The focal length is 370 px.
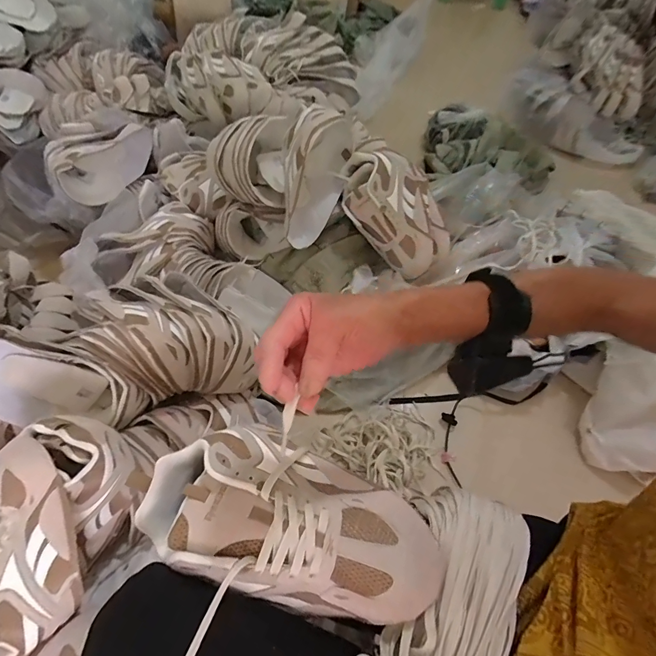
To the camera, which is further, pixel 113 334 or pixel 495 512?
pixel 113 334

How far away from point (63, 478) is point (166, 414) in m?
0.185

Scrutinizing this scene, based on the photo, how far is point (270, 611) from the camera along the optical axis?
31.3cm

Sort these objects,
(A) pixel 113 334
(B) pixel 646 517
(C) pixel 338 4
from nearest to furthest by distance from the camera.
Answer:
(B) pixel 646 517, (A) pixel 113 334, (C) pixel 338 4

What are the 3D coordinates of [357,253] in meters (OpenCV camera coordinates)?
(0.064, -0.165, 0.842)

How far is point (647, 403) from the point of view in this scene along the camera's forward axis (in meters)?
0.707

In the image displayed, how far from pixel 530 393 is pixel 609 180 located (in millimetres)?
991

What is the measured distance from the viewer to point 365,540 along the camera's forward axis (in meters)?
0.307

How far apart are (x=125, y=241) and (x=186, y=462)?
594 millimetres

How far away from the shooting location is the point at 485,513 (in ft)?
1.213

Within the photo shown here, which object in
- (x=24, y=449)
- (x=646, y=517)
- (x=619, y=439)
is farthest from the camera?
(x=619, y=439)

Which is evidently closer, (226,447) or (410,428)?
(226,447)

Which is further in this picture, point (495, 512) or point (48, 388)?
point (48, 388)

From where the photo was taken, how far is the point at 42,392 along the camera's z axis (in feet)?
1.960

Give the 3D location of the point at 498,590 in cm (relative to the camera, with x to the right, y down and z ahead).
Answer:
(14.0, 21.6, 30.2)

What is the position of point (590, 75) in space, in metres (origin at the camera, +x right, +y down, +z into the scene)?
(0.921, -0.888, 1.354)

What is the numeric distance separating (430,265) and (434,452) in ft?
1.284

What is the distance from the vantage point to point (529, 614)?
307 mm

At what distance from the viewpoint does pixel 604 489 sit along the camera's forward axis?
69.0 centimetres

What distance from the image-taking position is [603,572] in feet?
0.949

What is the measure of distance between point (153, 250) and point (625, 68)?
171.4 cm

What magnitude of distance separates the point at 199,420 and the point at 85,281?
1.203ft

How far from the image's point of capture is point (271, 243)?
89.0 cm
